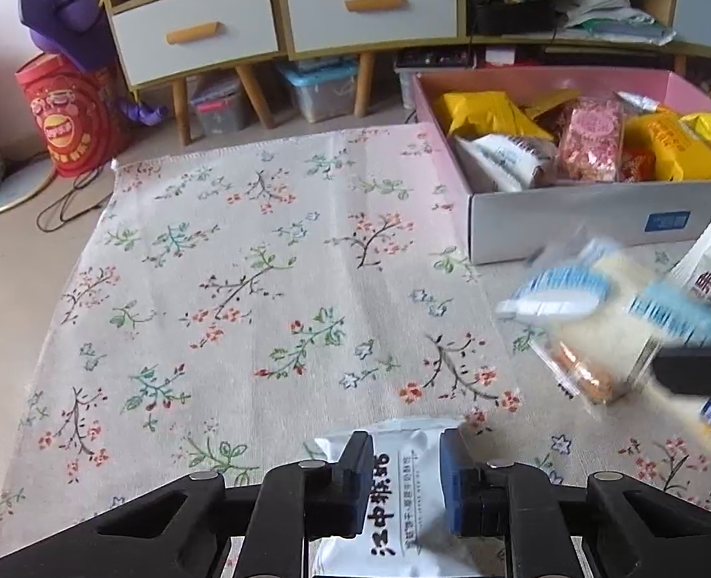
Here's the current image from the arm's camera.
Measured from the camera, the drawer cabinets at column 284, row 17 is 954 millimeters away.
distance from the pink-patterned packet at column 594, row 140 to the drawer cabinets at column 284, row 17 is roughly 900 millimeters
As the crow flies, the floral-printed cloth at column 251, row 290 to pixel column 684, row 270 is 236 millimeters.
